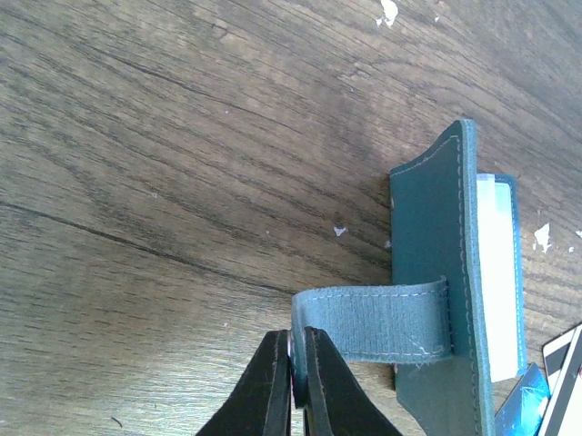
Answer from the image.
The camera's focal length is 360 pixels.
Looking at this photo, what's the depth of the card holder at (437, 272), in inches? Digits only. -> 4.7
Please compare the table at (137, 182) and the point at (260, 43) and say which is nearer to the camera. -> table at (137, 182)
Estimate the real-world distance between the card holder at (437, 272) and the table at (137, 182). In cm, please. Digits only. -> 10.7
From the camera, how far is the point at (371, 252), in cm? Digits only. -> 16.3
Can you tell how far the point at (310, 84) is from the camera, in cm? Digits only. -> 15.4
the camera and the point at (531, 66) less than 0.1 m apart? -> no
